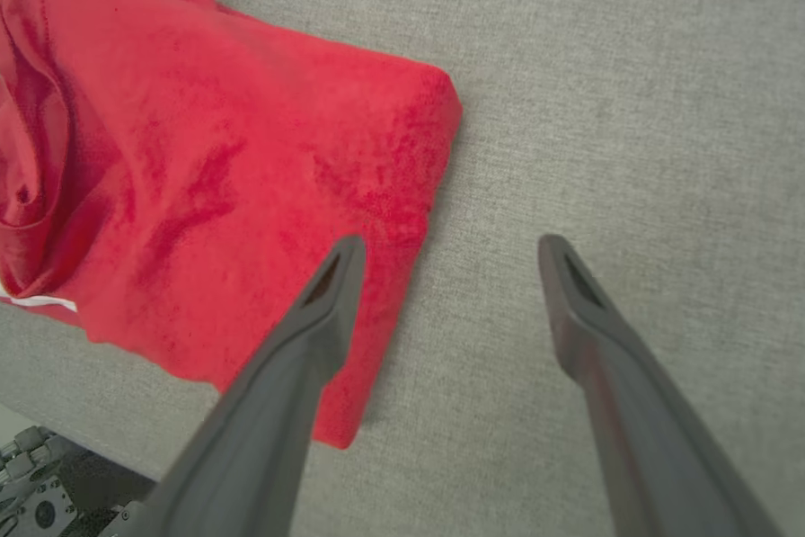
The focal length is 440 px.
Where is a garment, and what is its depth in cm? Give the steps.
Pixel: (207, 139)
Edges: (119, 345), (258, 20)
Size in pixels = √((258 - 119)² + (345 - 20)²) = 353 px
Physical size ≈ 13.4 cm
Depth = focal length × physical size / size in pixels = 440 × 13.4 / 353 = 16.7 cm
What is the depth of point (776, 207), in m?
0.163
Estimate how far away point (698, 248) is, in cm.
16.5
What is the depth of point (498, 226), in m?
0.178
